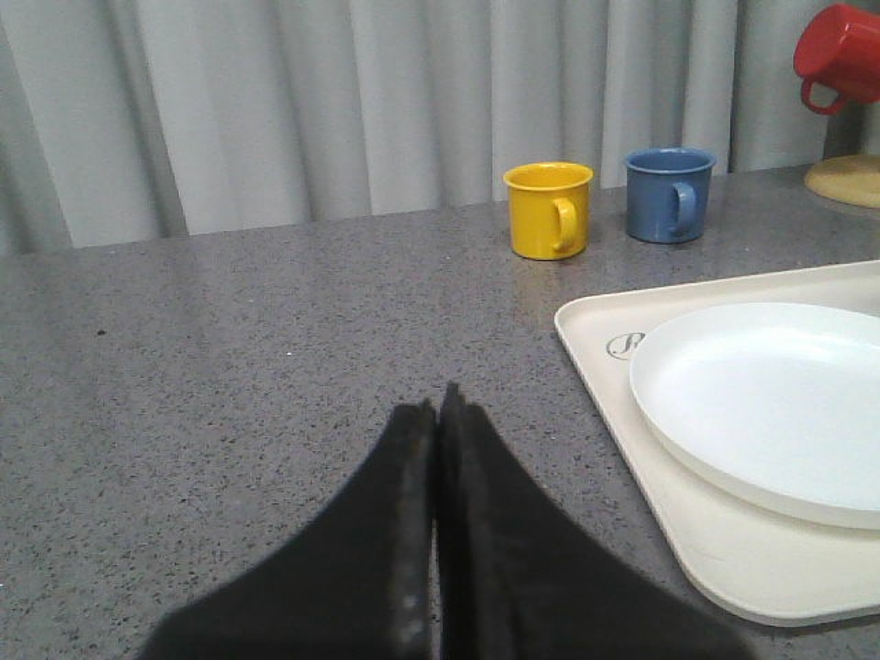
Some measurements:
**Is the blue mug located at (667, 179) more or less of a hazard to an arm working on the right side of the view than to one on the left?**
More.

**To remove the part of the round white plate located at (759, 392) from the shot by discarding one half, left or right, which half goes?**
Right.

